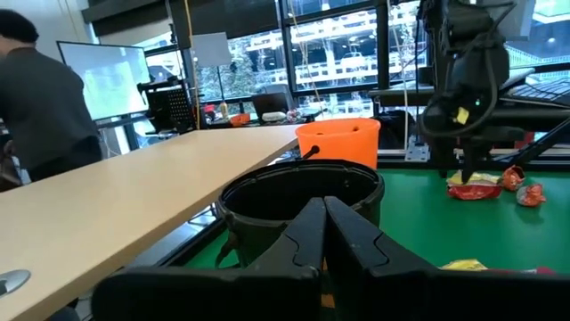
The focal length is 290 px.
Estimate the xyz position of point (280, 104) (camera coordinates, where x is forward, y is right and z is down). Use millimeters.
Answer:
(2414, -63, -489)

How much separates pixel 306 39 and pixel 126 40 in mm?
2606

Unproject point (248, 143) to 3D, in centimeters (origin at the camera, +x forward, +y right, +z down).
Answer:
(108.9, -14.6, -7.6)

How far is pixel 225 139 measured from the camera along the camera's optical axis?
1207 millimetres

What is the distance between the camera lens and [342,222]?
81 mm

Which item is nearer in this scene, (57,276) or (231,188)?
(231,188)

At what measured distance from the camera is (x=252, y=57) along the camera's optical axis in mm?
3598

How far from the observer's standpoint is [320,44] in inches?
130.36

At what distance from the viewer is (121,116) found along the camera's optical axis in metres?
3.642

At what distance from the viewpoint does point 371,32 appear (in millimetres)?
3108

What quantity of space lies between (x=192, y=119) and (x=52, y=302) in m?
2.086

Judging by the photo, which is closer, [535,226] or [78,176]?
[535,226]

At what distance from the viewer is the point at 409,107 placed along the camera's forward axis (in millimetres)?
1085

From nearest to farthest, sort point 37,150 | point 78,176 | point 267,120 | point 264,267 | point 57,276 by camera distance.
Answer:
point 264,267 < point 57,276 < point 78,176 < point 37,150 < point 267,120

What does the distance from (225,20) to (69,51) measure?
1.775 metres

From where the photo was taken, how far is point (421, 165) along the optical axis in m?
0.672

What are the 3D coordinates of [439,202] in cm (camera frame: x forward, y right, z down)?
(50.8, 27.0, 7.0)

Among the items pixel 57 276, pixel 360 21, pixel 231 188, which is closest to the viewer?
pixel 231 188

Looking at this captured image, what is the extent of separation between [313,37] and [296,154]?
9.100 ft

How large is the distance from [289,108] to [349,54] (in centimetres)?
132.1

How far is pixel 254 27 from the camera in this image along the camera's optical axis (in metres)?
3.462

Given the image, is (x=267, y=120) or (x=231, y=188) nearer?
(x=231, y=188)

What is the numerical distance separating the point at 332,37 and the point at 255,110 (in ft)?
4.697
